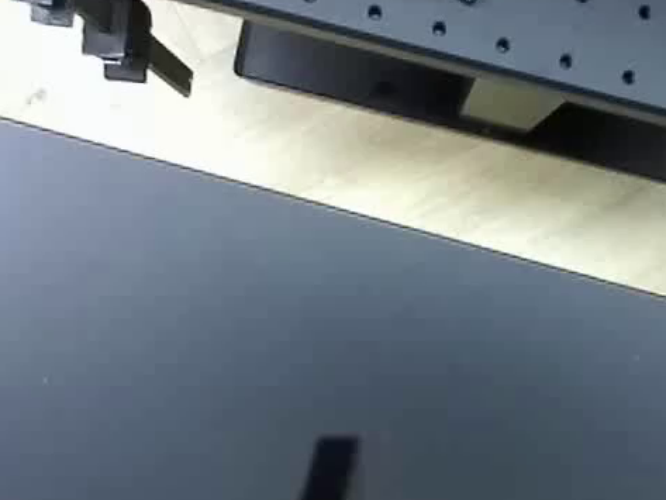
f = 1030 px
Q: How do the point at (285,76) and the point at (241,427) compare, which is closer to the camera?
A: The point at (241,427)
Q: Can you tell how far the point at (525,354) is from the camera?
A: 19.4 inches
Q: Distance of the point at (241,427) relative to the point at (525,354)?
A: 5.6 inches
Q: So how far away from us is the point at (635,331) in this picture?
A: 19.2 inches
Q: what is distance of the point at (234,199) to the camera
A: 19.7 inches
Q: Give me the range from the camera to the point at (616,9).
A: 19.6 inches
